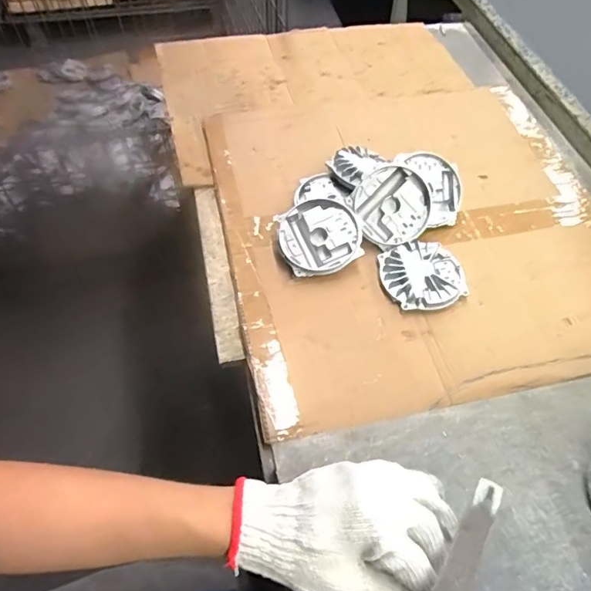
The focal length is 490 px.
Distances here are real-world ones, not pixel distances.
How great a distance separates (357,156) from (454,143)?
0.198 m

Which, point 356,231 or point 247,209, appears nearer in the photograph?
point 356,231

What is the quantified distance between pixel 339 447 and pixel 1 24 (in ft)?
8.725

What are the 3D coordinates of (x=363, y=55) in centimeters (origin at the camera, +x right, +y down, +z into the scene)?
(14.1, -49.3, 101.3)

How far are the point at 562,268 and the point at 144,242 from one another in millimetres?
1209

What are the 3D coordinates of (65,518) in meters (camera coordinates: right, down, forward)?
(-0.161, 0.156, 0.347)

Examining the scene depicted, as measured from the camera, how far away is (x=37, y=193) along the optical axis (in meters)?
1.395

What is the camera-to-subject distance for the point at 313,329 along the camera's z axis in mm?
600

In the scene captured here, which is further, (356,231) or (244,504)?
(356,231)

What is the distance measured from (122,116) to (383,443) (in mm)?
1490

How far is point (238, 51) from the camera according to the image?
99.5 centimetres

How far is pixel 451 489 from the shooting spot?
42.7 cm

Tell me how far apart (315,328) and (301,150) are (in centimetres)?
33.4

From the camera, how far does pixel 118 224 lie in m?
1.515

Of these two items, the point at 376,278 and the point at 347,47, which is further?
the point at 347,47

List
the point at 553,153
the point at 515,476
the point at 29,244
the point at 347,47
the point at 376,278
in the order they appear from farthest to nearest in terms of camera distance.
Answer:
the point at 29,244 > the point at 347,47 > the point at 553,153 > the point at 376,278 > the point at 515,476

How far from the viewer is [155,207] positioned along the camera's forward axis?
1514mm

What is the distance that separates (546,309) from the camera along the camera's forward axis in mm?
635

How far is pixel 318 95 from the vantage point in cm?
91.8

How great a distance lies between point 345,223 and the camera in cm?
66.6

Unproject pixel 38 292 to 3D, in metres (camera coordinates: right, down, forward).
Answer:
(-0.786, -0.007, 1.544)

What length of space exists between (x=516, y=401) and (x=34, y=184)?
136.6cm

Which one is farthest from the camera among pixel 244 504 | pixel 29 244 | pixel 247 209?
pixel 29 244
